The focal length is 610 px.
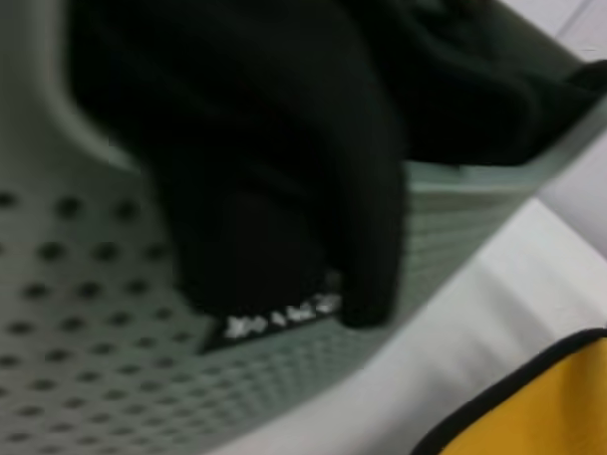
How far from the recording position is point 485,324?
471 millimetres

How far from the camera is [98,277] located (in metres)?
0.12

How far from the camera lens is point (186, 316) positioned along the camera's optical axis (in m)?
0.15

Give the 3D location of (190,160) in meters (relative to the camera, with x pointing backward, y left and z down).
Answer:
(-0.083, 0.015, -0.009)

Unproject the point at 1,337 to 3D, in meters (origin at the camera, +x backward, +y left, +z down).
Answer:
(-0.115, 0.057, 0.021)

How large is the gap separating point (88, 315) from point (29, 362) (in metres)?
0.02

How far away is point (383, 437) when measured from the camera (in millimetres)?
321

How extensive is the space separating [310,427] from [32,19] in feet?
0.86

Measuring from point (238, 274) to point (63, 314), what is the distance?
0.05m

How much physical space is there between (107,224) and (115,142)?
0.093 feet

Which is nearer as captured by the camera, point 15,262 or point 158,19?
point 158,19

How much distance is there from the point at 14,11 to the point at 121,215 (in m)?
0.04

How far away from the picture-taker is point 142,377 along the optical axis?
6.25 inches

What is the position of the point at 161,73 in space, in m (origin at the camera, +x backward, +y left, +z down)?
(-0.077, 0.018, -0.020)

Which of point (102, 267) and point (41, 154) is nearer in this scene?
point (41, 154)

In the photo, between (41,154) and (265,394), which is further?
(265,394)

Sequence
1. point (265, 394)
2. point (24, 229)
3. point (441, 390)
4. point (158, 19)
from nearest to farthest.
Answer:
point (158, 19), point (24, 229), point (265, 394), point (441, 390)

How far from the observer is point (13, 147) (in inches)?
3.39

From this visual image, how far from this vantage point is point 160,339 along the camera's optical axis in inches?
5.86

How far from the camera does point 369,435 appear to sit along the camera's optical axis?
31.6cm

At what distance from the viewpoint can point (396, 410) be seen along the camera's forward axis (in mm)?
343

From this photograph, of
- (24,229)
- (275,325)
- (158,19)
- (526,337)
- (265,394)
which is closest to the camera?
(158,19)
